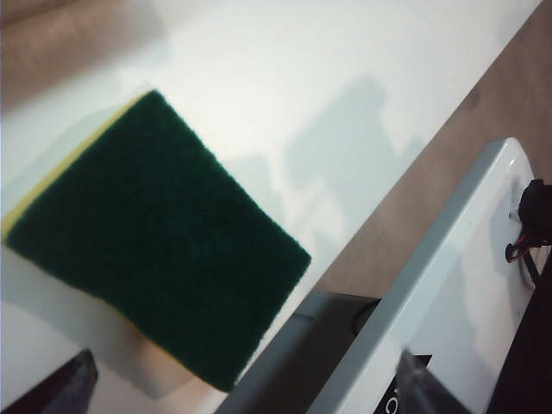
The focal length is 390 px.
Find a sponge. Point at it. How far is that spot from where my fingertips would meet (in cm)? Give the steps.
Where the fingertips would meet: at (245, 365), depth ≈ 9.5 cm
Sponge: at (141, 222), depth ≈ 13.4 cm
Forward = object depth − fingertip depth = 13.4 − 9.5 = 3.9 cm
Right of the fingertips ≈ -3.9 cm
Down from the fingertips ≈ -3.3 cm
Distance = √(forward² + right² + down²) = √(3.9² + (-3.9)² + (-3.3)²) = 6.4 cm
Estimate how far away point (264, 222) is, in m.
0.17
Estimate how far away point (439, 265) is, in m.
0.33
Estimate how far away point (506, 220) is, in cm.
39.4
